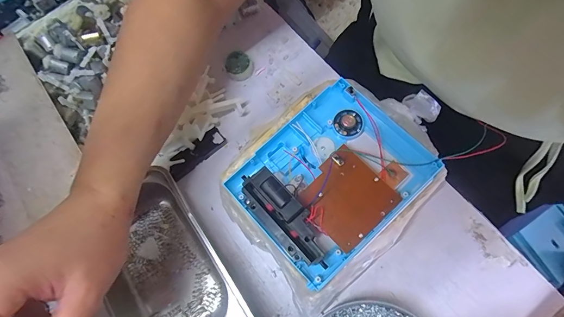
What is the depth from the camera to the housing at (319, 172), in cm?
30.7
